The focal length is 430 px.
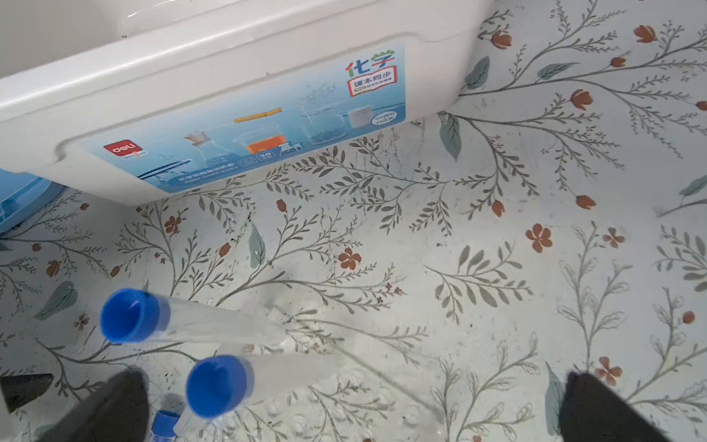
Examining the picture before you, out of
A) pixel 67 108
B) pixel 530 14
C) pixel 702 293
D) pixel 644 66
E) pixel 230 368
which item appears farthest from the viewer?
pixel 530 14

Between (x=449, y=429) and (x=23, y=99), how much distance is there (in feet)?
0.87

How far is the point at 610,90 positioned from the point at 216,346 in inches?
12.87

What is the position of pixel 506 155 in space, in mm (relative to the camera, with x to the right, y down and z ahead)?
(109, -45, 305)

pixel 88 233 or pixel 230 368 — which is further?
pixel 88 233

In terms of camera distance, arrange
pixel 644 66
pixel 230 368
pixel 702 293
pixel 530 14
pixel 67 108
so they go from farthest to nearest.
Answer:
pixel 530 14
pixel 644 66
pixel 702 293
pixel 67 108
pixel 230 368

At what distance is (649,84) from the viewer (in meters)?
0.30

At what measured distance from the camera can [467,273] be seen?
0.29 meters

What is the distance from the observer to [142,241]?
0.33 m

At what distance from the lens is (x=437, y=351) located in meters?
0.28

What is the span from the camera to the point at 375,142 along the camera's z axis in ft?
1.06

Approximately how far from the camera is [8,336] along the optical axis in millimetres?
327

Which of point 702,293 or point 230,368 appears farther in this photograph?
point 702,293

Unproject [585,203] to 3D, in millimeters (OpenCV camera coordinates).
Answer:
(156, -12, 289)

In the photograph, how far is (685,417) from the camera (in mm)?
255

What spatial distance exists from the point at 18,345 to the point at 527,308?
354mm

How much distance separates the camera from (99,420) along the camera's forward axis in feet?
0.27

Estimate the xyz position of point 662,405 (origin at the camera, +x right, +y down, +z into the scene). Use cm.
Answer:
(17.3, 9.5, 25.8)

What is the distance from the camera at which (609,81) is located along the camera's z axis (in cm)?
30.7

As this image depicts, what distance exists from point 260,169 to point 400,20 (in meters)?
0.18

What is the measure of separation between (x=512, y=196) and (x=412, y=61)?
0.12 meters

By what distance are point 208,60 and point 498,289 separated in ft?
0.71
